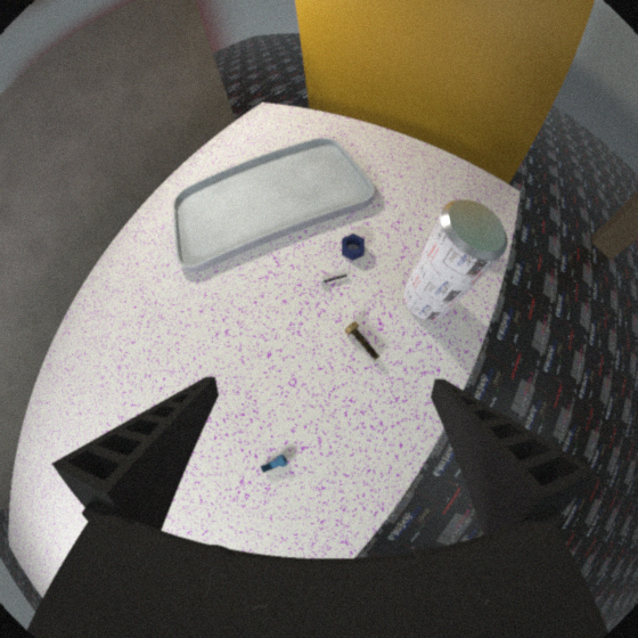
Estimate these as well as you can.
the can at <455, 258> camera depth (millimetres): 158
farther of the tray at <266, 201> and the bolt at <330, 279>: tray
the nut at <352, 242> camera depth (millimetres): 300
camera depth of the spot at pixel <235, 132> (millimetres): 413
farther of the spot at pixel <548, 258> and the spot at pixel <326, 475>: spot at pixel <548, 258>
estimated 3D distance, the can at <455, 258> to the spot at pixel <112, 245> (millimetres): 494
